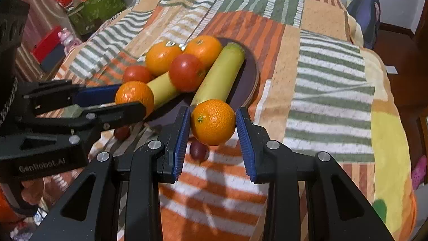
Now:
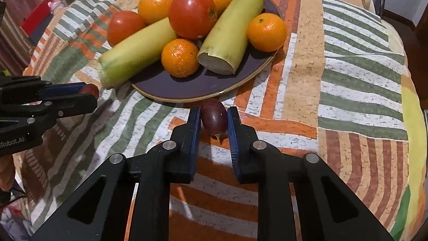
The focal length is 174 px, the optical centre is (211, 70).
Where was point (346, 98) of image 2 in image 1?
[309, 131]
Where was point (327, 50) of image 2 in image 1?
[297, 92]
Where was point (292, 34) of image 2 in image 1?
[267, 81]
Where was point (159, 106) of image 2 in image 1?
hidden
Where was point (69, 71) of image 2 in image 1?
hidden
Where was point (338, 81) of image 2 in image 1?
[303, 118]
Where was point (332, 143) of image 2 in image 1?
hidden
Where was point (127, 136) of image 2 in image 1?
hidden
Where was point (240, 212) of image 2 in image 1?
[218, 213]
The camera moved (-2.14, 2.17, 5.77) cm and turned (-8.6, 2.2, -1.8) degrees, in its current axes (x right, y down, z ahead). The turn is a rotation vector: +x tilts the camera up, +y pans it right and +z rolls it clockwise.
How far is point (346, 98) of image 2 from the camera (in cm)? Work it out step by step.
In image 1: (309, 131)
Lens distortion: too large to triangulate
Estimated depth ≈ 12.6 cm
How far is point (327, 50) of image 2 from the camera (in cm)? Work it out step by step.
In image 1: (297, 92)
Lens distortion: too large to triangulate
Estimated depth ≈ 15.6 cm
